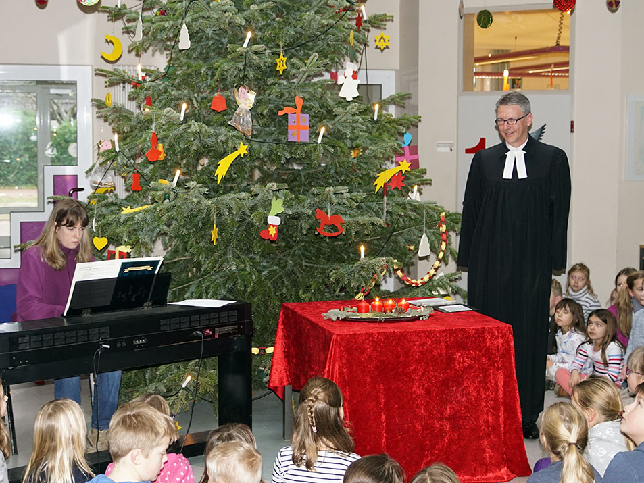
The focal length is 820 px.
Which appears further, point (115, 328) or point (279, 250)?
point (279, 250)

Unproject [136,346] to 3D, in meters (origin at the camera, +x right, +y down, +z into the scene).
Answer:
(-0.95, 0.54, 4.16)

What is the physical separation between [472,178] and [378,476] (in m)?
2.82

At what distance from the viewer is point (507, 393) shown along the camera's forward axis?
418 centimetres

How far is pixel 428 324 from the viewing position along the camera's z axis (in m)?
4.20

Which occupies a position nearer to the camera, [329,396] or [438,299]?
[329,396]

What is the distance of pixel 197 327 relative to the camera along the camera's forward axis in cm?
437

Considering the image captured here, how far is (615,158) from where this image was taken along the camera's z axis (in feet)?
28.0

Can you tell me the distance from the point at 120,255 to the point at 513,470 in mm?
2703

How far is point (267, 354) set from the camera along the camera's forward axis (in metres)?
5.59

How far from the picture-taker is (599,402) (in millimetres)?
3719

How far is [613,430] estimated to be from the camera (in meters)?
3.63

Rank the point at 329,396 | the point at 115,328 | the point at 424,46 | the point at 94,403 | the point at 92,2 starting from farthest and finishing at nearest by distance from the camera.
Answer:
the point at 424,46, the point at 92,2, the point at 94,403, the point at 115,328, the point at 329,396

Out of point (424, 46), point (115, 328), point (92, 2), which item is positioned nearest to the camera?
point (115, 328)

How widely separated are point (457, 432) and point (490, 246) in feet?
4.44

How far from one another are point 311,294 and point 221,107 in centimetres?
136

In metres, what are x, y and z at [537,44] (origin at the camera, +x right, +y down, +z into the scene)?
(2.24, -2.04, 8.55)

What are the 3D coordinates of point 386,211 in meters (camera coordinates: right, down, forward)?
(0.43, -0.20, 5.47)

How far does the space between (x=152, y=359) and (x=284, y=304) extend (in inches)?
35.1

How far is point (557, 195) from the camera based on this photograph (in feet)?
16.5

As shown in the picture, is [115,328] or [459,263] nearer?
[115,328]

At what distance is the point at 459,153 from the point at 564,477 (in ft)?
19.6

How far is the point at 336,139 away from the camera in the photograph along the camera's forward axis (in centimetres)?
547
